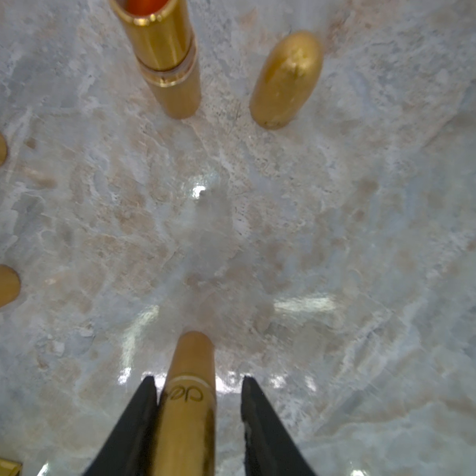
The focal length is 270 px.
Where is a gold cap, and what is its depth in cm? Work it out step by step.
Location: (292, 68)
Endpoints: (262, 67), (311, 92)
Span in pixels = √((311 - 262)² + (92 - 67)²) = 55 px
Actual span ≈ 1.7 cm
Distance = focal length · actual span / span in pixels = 270 · 1.7 / 55 = 8.3 cm
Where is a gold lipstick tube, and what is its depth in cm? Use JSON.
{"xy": [160, 33], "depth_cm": 6.2}
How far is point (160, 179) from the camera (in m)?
0.119
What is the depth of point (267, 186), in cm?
11.6
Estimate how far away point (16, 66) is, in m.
0.118
